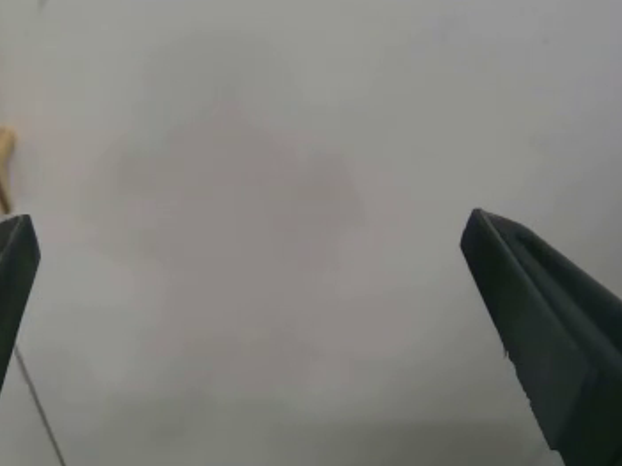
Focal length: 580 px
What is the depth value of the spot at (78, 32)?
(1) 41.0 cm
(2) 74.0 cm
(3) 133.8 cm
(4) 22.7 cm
(4) 22.7 cm
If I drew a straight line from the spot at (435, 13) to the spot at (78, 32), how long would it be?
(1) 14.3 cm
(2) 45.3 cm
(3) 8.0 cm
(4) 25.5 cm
(1) 14.3 cm
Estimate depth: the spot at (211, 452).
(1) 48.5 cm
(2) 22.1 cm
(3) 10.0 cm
(1) 48.5 cm
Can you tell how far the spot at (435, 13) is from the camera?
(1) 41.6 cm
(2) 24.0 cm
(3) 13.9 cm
(2) 24.0 cm
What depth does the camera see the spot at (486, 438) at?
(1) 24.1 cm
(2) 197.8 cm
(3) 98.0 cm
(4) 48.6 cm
(4) 48.6 cm
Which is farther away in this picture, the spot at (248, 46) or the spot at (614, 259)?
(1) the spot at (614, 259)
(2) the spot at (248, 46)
(1) the spot at (614, 259)
